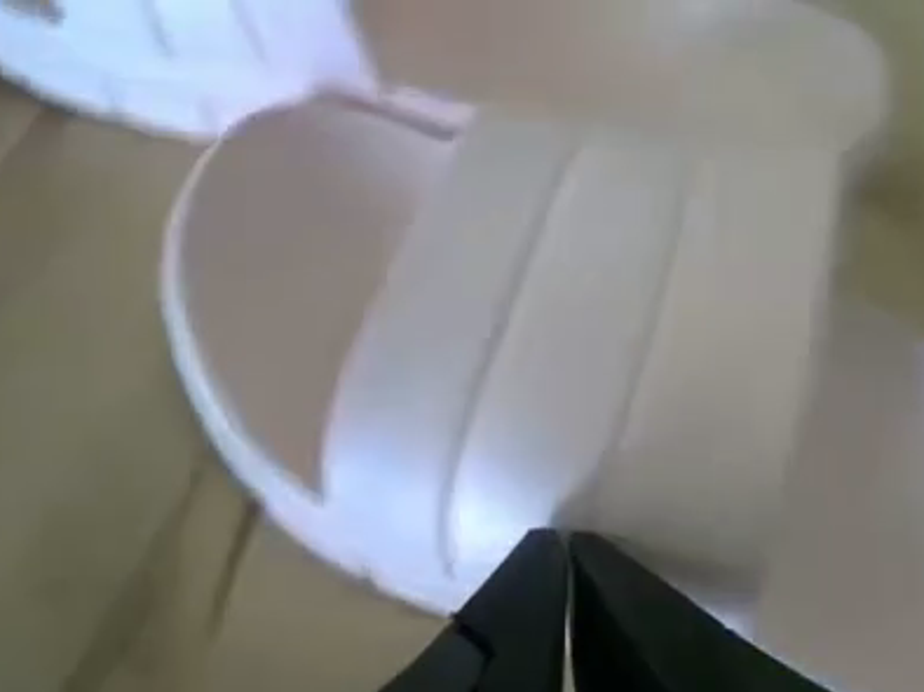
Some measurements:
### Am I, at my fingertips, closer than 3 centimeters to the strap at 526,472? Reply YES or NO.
YES

